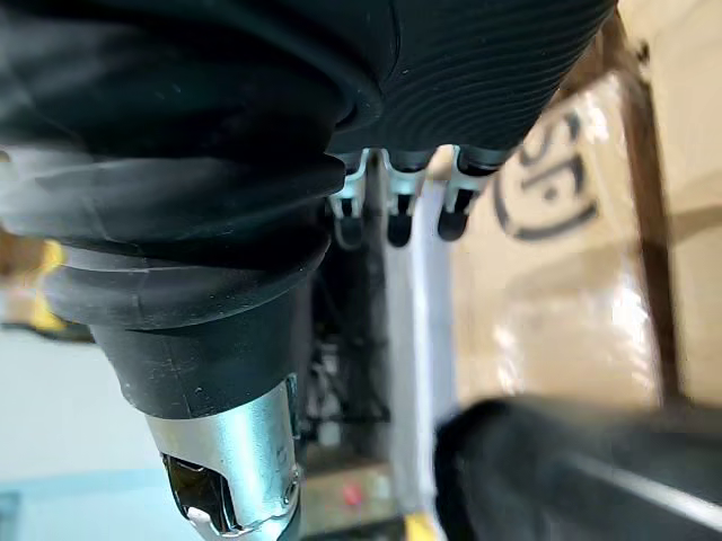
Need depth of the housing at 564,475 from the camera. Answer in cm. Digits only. 12
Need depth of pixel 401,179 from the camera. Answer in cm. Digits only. 14
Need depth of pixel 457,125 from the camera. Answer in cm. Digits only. 8
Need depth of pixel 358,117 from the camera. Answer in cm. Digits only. 6
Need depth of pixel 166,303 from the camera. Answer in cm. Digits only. 5
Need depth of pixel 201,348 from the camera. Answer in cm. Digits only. 6
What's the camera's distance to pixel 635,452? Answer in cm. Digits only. 11
